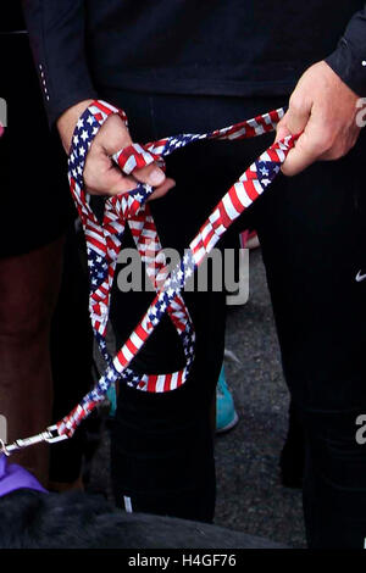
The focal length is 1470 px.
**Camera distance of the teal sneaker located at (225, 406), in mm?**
2720

